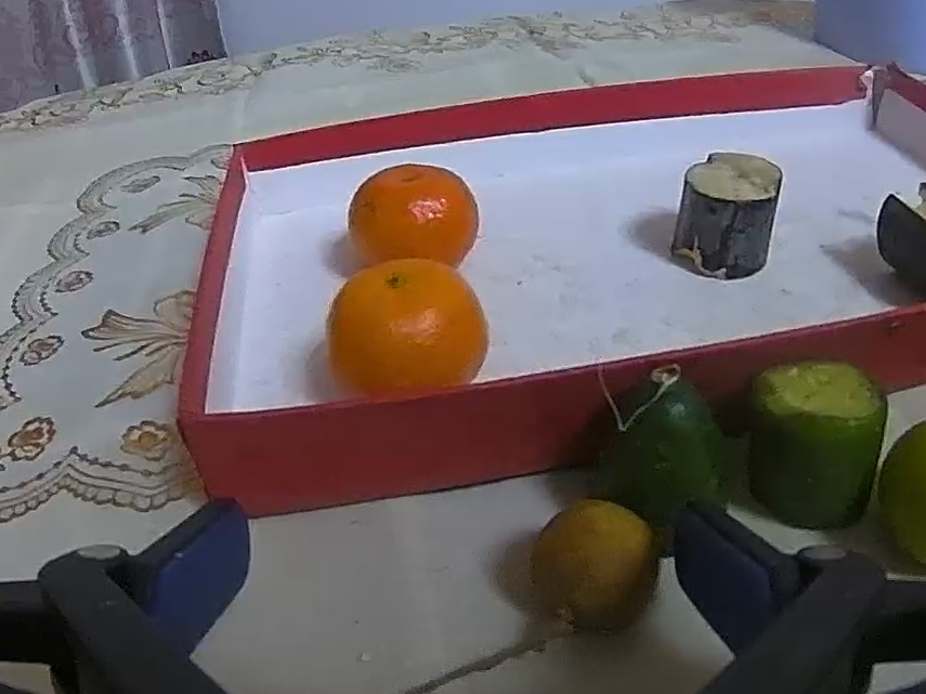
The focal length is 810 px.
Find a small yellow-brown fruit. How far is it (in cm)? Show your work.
Position in the image: (595, 565)
Opposite edges: (558, 614), (636, 516)
Span in the image = √((636 − 558)² + (614 − 516)²) = 125 px
True span ≈ 2.5 cm
Depth = focal length × true span ÷ span in the image = 810 × 2.5 ÷ 125 = 16.2 cm
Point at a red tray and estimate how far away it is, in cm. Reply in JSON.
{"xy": [377, 436], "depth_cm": 18.3}
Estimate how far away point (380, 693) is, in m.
0.150
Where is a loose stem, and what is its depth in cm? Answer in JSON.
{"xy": [437, 684], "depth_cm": 15.1}
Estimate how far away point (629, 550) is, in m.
0.152
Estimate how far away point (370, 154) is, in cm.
34.0
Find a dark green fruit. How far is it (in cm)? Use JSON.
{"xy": [665, 450], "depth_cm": 16.7}
